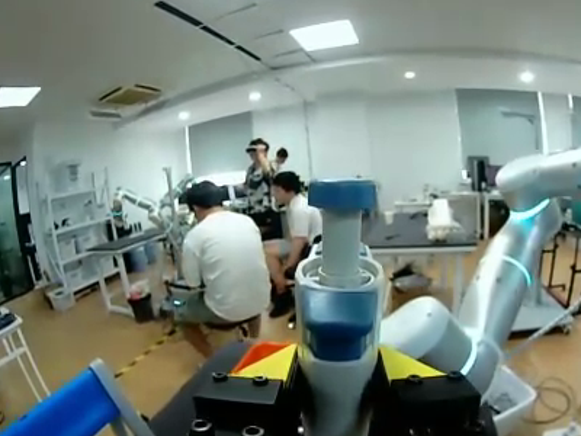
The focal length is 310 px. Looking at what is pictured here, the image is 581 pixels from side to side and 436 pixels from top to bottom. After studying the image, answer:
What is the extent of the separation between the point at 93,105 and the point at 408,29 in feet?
13.39

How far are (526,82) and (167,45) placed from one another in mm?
4843

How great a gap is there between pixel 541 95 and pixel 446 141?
2.18 metres

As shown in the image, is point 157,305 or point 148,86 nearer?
point 157,305

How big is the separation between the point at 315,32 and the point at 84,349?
364.2 centimetres

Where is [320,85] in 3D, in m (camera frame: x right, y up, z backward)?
(0.391, 1.976, -4.269)

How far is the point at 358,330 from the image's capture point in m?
0.07

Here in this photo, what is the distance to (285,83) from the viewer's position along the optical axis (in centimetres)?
407.9

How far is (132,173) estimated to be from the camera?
507.4 centimetres

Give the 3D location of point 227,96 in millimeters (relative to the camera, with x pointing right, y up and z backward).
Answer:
(-994, 1826, -4361)

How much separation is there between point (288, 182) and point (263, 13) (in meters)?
1.51

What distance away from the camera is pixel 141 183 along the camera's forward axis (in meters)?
5.27

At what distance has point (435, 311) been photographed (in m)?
0.34

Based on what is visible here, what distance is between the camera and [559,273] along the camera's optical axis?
2329mm

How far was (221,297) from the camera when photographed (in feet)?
4.97

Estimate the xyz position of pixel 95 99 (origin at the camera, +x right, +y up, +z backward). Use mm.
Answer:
(-2682, 1596, -3331)

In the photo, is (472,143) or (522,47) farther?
(472,143)

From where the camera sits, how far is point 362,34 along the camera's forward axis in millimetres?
2713

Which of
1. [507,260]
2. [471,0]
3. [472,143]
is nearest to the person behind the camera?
[507,260]

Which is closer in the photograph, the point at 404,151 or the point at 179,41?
the point at 179,41

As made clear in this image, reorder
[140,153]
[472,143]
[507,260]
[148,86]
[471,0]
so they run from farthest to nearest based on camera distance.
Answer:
[140,153] → [472,143] → [148,86] → [471,0] → [507,260]

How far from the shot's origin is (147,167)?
5403 millimetres

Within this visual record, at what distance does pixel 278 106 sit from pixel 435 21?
346.9cm
